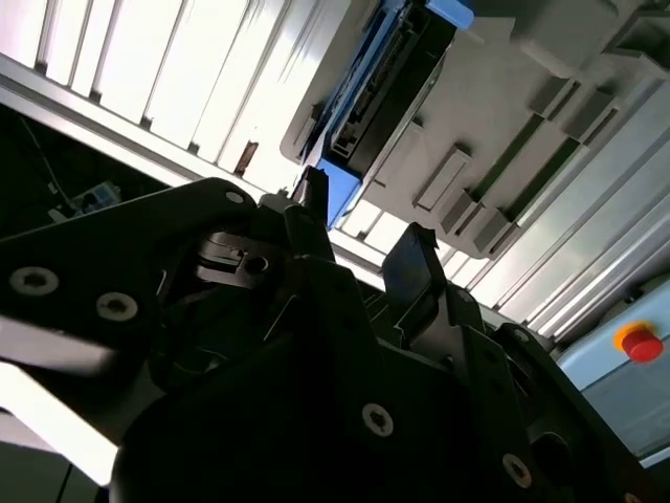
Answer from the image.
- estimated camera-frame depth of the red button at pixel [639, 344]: 0.362 m
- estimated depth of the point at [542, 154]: 0.322 m
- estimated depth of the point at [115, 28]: 0.287 m
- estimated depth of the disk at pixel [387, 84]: 0.161 m
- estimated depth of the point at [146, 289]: 0.070 m
